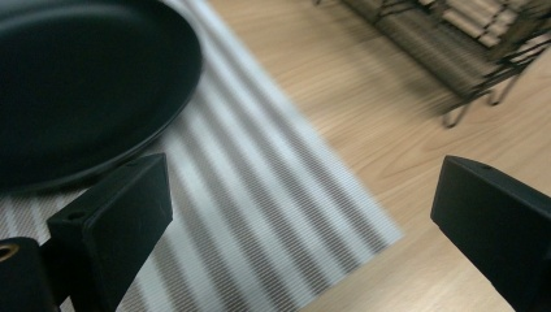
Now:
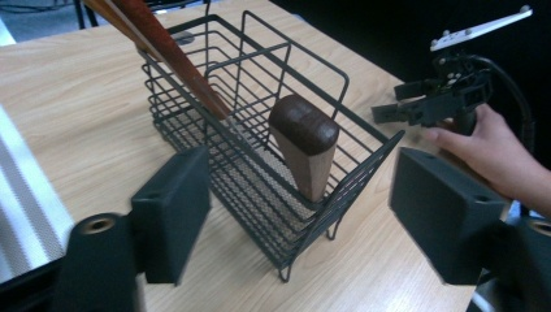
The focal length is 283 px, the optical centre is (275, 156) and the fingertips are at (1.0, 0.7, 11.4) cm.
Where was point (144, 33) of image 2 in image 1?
out of view
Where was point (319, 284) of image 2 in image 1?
[484, 137]
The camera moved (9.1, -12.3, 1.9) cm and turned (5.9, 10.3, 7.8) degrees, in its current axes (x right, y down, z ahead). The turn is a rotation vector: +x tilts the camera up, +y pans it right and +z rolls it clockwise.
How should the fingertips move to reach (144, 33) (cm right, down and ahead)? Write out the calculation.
Match in image 1: out of view, so can't triangulate
Depth ≈ 12.1 cm
Right of the camera = (x - centre x) · depth / focal length = (144 - 275) · 12.1 / 283 = -5.6 cm
Down from the camera = (y - centre y) · depth / focal length = (33 - 156) · 12.1 / 283 = -5.3 cm
From the fingertips = (right, down, depth) - fingertips = (-5.6, -5.3, 12.1) - (1.0, 0.7, 11.4) = (-6.6, -6.0, 0.7) cm
Would closing now pinch that exact spot? no
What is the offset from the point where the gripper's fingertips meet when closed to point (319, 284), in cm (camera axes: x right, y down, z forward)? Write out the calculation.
Match in image 1: (484, 137)
Lens distortion: small
Corrected for the turn = (484, 137) rotated by (-5.9, -10.3, -7.8) degrees = (411, 145)
Shift in y = 145 - 284 = -139 px
Pixels from centre = 145 - 156 = -11 px
Depth = (focal length · move down - pixels from centre · move ahead) / shift = (283 · (-12.3) - (-11) · 1.9) / (-139) = (-3480.9 - (-20.9)) / (-139) = -3460 / (-139) = 24.9 cm
Right of the camera = (x - centre x) · depth / focal length = (319 - 275) · 24.9 / 283 = 3.9 cm
Down from the camera = (y - centre y) · depth / focal length = (284 - 156) · 24.9 / 283 = 11.3 cm
From the fingertips = (right, down, depth) - fingertips = (3.9, 11.3, 24.9) - (1.0, 0.7, 11.4) = (2.9, 10.6, 13.5) cm
Would closing now pinch that exact spot? no
